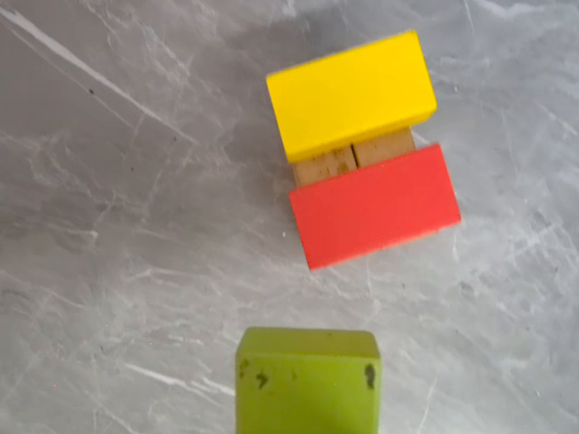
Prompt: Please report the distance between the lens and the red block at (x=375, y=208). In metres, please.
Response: 0.152

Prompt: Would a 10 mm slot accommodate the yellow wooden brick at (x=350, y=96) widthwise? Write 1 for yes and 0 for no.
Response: 0

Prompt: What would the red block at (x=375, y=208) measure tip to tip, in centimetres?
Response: 5.9

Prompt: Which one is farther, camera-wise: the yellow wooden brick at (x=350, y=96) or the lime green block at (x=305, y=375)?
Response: yellow wooden brick

